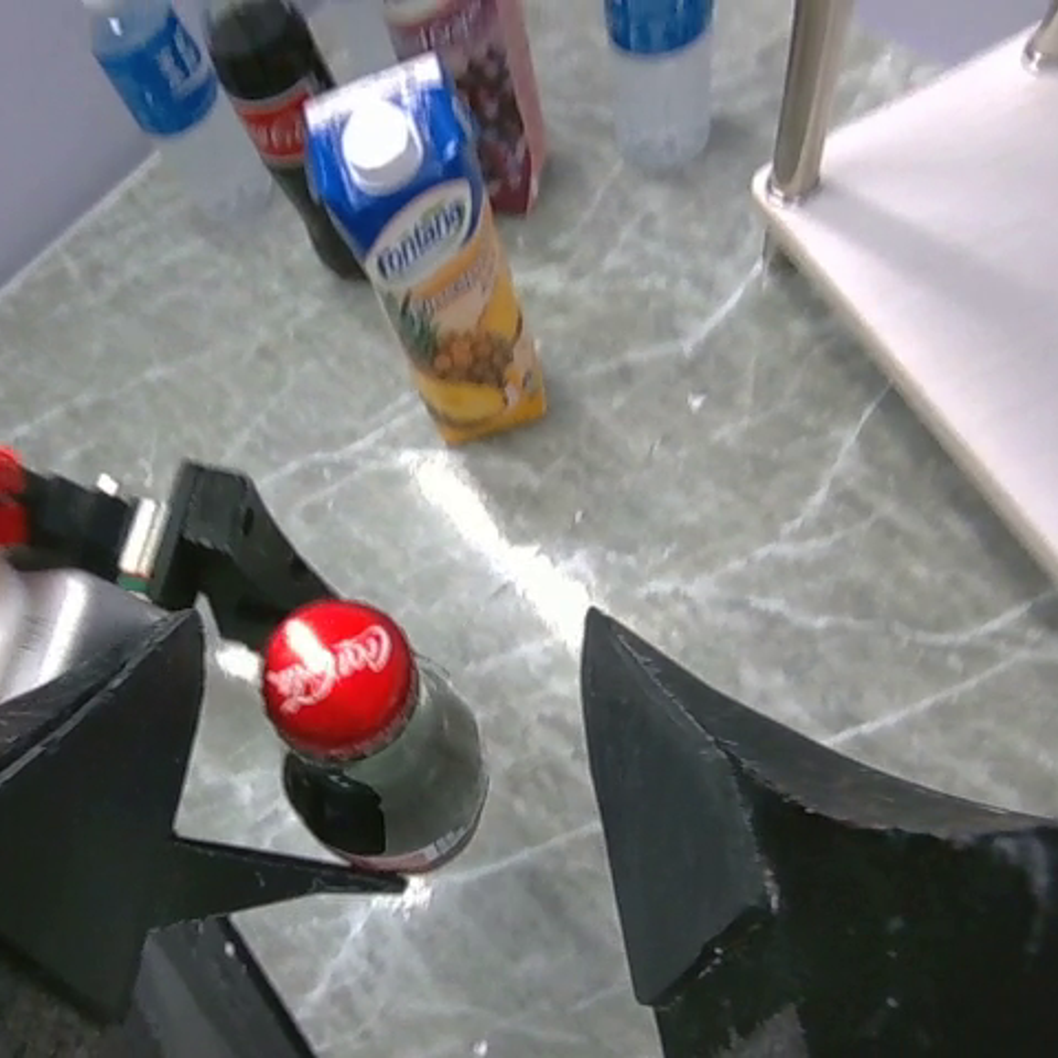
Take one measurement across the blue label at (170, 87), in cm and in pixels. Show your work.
Physical size ≈ 5.9 cm
Edge pixels: (144, 45), (193, 124)
Size in the image = sqrt((193 - 144)^2 + (124 - 45)^2) = 93 px
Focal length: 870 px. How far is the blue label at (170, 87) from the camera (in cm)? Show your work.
Distance = focal length * physical size / size in the image = 870 * 5.9 / 93 = 55.2 cm
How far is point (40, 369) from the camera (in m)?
0.700
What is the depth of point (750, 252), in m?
0.561
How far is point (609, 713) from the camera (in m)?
0.124
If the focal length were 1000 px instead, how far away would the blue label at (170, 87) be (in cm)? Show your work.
Distance = focal length * physical size / size in the image = 1000 * 5.9 / 93 = 63.4 cm
